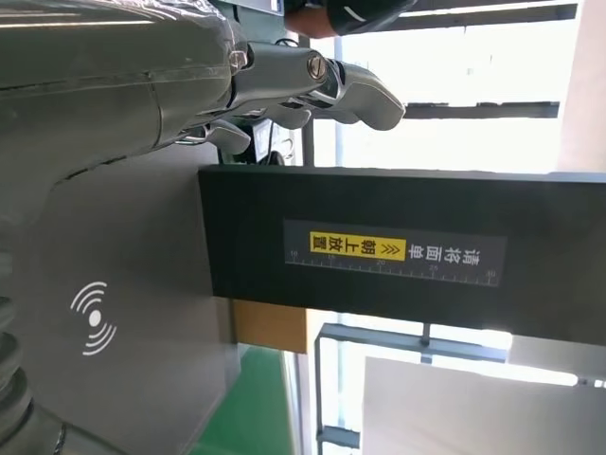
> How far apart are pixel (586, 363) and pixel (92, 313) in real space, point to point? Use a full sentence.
Pixel (586, 363) and pixel (92, 313) sit about 2.543 m from each other.
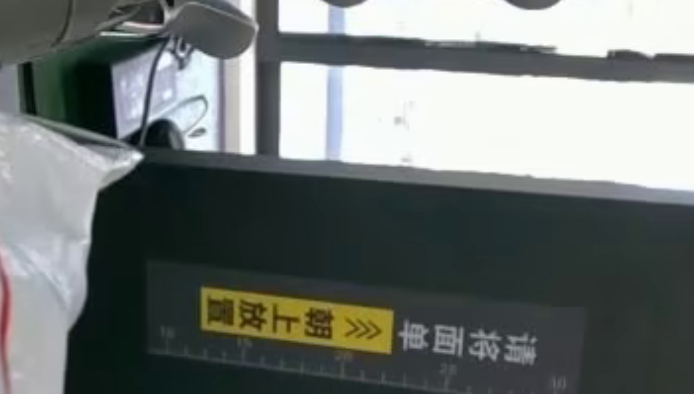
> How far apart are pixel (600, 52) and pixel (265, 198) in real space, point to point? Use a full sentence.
Pixel (600, 52) and pixel (265, 198) sit about 2.212 m from each other.
